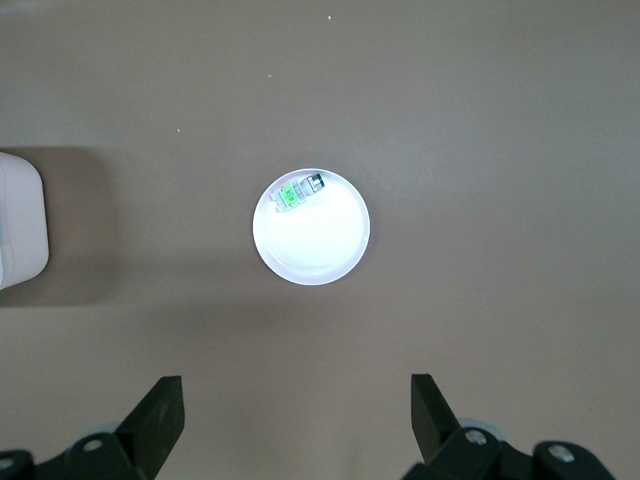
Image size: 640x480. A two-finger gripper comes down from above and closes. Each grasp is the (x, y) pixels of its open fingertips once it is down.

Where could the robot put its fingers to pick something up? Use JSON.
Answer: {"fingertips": [[296, 217], [301, 162]]}

